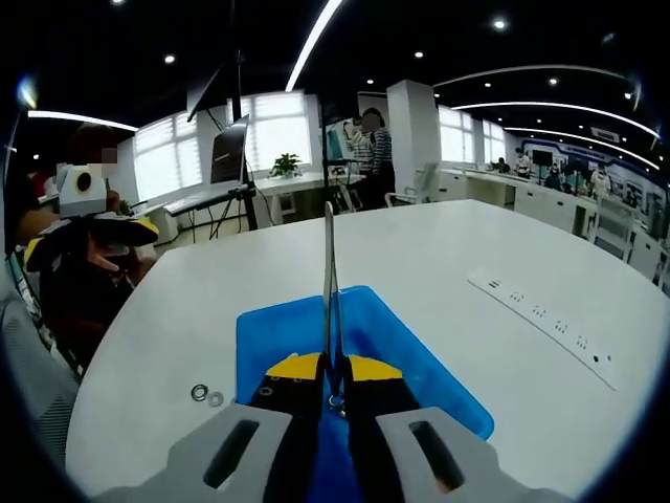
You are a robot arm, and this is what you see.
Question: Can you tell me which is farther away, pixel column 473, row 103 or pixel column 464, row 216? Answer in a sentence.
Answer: For pixel column 473, row 103 versus pixel column 464, row 216, the deeper object is pixel column 473, row 103.

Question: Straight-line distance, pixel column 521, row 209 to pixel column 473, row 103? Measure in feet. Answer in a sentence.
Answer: Measured in 3D, the distance from pixel column 521, row 209 to pixel column 473, row 103 is 12.4 feet.

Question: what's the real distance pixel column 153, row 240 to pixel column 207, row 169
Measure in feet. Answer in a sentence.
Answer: The real-world distance between pixel column 153, row 240 and pixel column 207, row 169 is approximately 14.3 feet.

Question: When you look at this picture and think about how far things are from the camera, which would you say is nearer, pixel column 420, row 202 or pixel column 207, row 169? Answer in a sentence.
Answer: Checking pixel column 420, row 202 against pixel column 207, row 169, the one with less depth is pixel column 420, row 202.

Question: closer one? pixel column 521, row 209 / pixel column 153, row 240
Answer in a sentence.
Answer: Comparing how far pixel column 521, row 209 and pixel column 153, row 240 are from the camera, the nearer is pixel column 153, row 240.

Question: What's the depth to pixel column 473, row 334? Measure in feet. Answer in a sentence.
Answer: The camera sees pixel column 473, row 334 at a depth of 0.6 feet.

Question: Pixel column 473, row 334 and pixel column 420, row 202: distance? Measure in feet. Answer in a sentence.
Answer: The Euclidean distance from pixel column 473, row 334 to pixel column 420, row 202 measures 6.6 feet.

